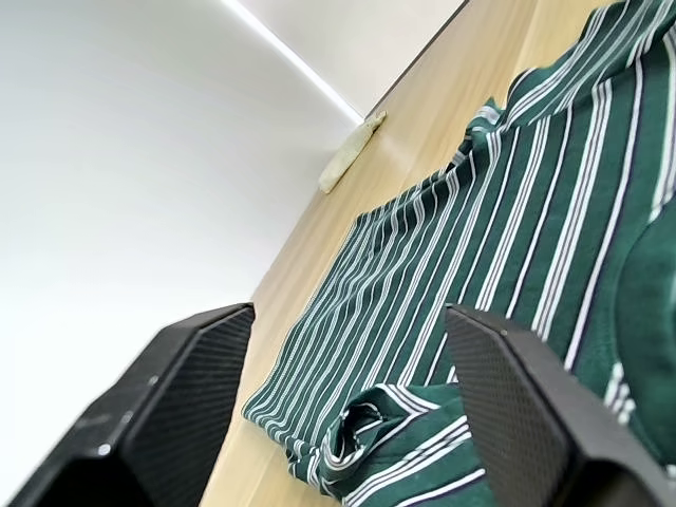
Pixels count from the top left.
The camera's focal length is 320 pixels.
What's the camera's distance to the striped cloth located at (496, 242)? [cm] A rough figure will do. 21 centimeters
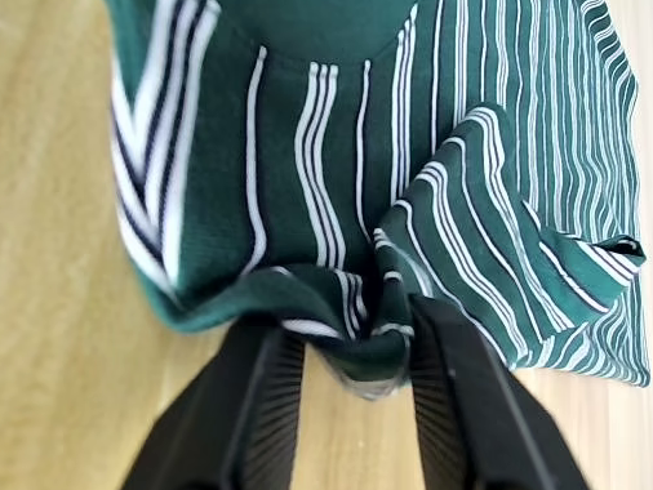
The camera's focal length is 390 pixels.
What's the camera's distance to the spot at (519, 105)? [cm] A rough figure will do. 23 centimeters
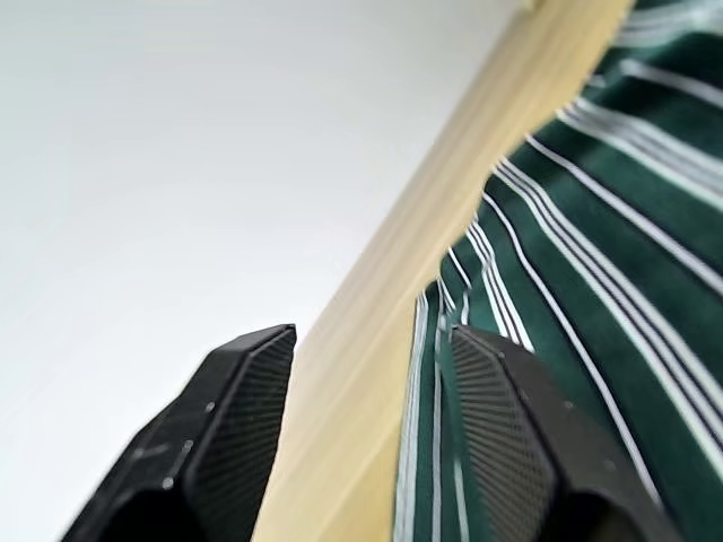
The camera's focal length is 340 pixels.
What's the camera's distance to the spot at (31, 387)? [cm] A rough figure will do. 53 centimeters
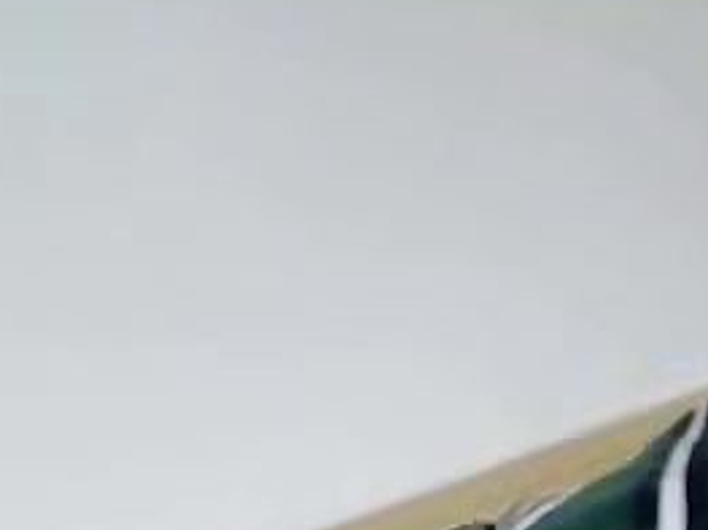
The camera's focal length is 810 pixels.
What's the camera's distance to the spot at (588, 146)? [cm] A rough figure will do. 52 centimeters
